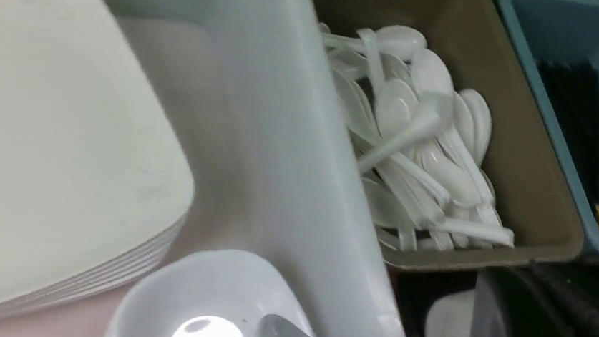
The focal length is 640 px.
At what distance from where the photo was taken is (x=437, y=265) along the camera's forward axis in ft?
1.67

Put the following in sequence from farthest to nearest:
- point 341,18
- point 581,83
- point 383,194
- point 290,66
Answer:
point 581,83 → point 341,18 → point 383,194 → point 290,66

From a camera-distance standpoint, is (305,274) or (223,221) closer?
(305,274)

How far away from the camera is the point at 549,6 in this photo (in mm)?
736

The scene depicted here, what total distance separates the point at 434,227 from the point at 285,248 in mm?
148

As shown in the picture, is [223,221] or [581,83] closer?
[223,221]

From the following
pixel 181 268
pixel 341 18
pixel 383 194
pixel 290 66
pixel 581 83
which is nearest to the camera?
pixel 181 268

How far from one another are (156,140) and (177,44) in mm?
172

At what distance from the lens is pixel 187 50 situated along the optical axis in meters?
0.62

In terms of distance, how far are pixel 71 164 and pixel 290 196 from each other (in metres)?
0.16

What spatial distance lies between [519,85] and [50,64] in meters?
0.44

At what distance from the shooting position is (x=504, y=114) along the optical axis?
0.65m

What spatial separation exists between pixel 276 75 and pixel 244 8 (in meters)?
0.09

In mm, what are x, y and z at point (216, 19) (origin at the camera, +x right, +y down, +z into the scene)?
(-80, -144, 617)

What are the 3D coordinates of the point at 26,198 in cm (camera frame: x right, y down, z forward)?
(-18.8, 2.1, 44.2)

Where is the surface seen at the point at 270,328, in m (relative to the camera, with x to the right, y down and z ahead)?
(-0.019, 0.106, 0.432)

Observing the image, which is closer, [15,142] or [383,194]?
[15,142]

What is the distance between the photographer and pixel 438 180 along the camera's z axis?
609 mm

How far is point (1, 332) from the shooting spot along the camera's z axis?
45.5 cm

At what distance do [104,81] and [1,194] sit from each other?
11.6 cm

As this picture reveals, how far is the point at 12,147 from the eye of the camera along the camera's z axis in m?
0.46

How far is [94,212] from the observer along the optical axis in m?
0.45

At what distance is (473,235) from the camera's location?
585 millimetres
